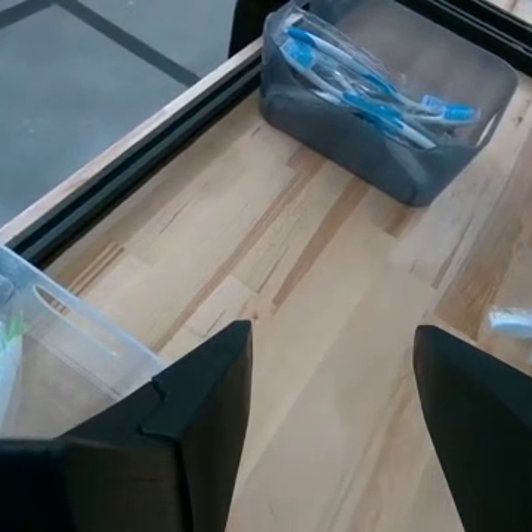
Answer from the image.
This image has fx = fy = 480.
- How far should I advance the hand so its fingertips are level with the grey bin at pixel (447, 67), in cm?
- 38.1 centimeters
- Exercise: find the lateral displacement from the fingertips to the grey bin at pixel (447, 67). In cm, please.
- 12.9 centimeters right
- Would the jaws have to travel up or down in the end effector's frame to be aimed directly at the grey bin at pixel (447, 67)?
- up
